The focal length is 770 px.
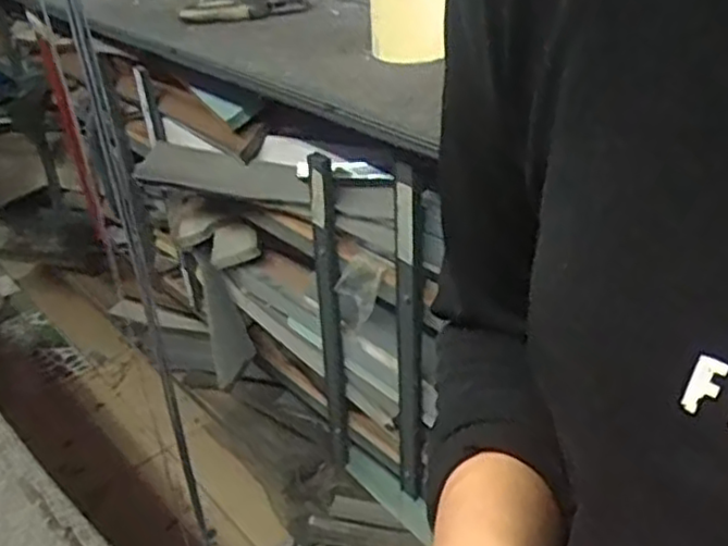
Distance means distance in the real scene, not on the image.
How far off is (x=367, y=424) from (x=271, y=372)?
0.206m

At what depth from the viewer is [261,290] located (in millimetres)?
1291

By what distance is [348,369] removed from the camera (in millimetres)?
1165

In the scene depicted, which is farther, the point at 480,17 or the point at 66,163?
the point at 66,163

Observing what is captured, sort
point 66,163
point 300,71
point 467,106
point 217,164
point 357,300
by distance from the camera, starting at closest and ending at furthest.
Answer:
point 467,106 < point 300,71 < point 357,300 < point 217,164 < point 66,163

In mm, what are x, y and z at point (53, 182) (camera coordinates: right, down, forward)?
(-751, -220, 1836)

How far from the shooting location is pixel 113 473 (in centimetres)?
171.8

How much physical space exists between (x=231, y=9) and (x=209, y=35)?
3.59 inches

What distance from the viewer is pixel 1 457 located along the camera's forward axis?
1.702 ft

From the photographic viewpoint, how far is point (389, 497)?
4.252ft

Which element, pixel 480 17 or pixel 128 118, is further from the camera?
pixel 128 118

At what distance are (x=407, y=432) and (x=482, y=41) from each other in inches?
32.76

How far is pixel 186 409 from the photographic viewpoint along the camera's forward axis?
6.199 feet

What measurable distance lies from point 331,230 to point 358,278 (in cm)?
7.3

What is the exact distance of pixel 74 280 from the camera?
203.0 cm

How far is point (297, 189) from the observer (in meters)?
1.085

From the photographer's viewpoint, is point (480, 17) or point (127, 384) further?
point (127, 384)

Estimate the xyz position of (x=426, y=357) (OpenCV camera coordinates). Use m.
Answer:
(0.078, 0.107, 0.989)

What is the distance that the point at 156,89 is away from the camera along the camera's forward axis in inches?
46.08

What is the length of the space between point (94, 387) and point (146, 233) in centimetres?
61.9

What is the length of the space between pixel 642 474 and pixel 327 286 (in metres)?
0.829

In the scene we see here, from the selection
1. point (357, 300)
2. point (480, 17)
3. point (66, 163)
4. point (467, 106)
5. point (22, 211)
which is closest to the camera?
point (480, 17)

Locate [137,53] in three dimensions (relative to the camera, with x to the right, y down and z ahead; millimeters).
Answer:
(-350, -340, 1181)
